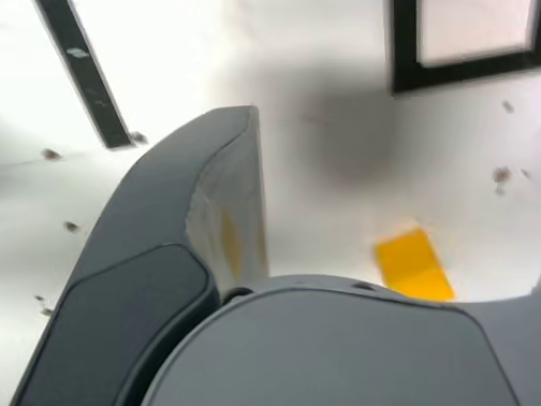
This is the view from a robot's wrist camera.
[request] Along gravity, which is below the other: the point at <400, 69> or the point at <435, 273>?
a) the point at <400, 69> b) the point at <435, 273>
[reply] a) the point at <400, 69>
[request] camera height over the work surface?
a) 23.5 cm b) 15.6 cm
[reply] a) 23.5 cm
